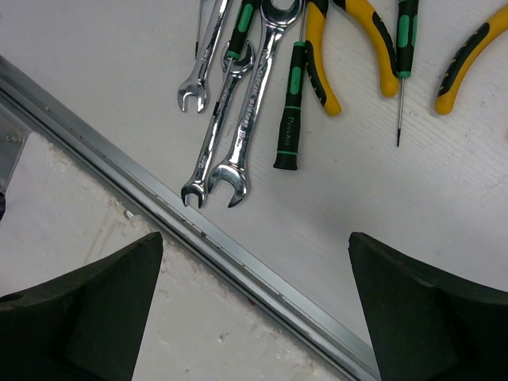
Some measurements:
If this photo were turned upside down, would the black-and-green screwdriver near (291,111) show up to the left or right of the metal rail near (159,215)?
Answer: left
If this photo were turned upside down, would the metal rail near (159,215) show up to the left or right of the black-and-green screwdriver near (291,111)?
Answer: right
